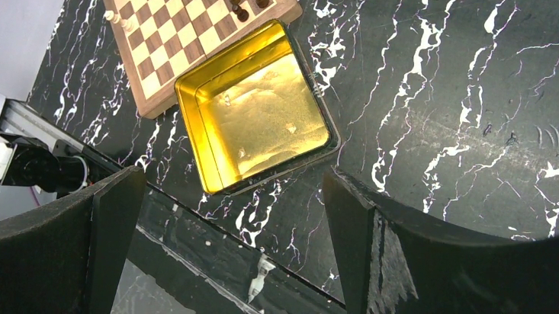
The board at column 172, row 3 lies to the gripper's left.
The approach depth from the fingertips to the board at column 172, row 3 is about 41 centimeters.
